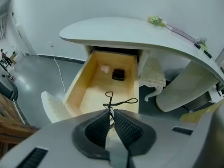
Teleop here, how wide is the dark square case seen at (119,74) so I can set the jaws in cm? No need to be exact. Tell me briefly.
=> Something like 6 cm.
